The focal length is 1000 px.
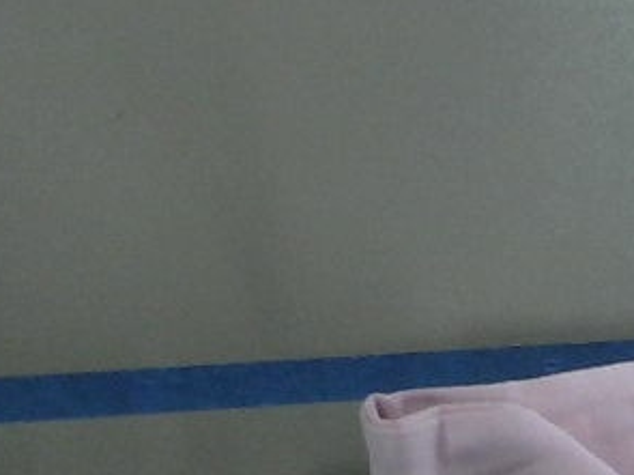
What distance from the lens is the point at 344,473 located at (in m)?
0.22

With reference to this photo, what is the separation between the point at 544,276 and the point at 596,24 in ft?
0.22

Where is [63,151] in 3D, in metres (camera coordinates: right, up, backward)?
(-0.058, 0.020, -0.238)

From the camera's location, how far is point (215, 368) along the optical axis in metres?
0.23

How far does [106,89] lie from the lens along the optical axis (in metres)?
0.24

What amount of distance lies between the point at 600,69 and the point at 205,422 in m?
0.13

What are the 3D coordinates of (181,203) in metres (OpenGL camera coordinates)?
(-0.031, 0.008, -0.235)

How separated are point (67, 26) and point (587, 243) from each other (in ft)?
0.44

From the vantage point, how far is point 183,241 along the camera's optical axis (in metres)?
0.23

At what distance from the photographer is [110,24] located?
245 mm

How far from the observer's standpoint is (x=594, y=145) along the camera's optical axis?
238 mm

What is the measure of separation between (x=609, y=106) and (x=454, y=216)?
0.159 ft

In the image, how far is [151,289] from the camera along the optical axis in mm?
229

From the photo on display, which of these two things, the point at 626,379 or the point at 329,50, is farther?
the point at 329,50

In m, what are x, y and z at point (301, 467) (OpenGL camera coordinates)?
(-0.003, -0.049, -0.221)

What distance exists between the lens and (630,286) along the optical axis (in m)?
0.23

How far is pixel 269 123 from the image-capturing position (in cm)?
23.9

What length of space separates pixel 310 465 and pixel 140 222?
67mm
